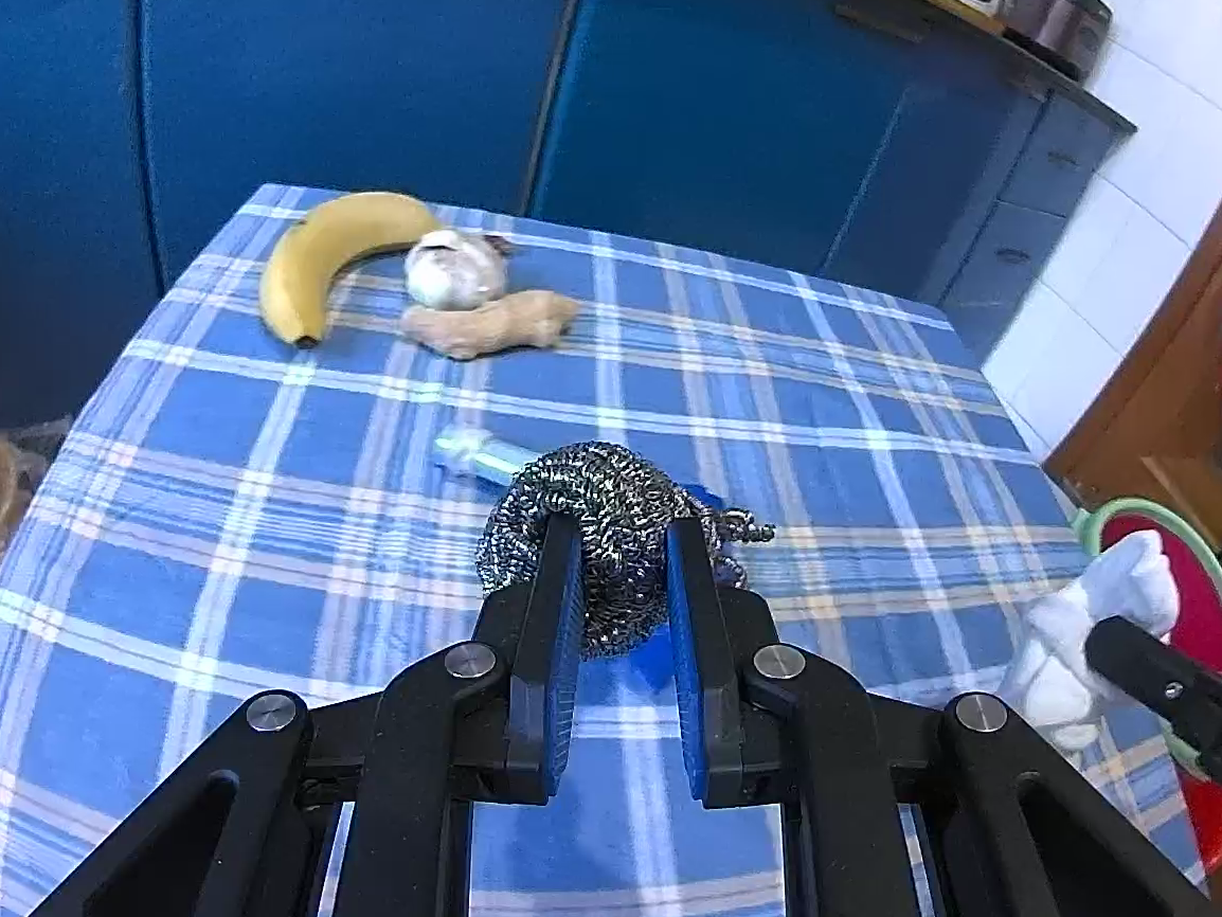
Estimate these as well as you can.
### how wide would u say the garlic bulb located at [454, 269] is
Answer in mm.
54

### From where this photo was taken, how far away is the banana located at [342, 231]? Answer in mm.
335

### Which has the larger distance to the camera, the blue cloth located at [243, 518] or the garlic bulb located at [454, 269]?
garlic bulb

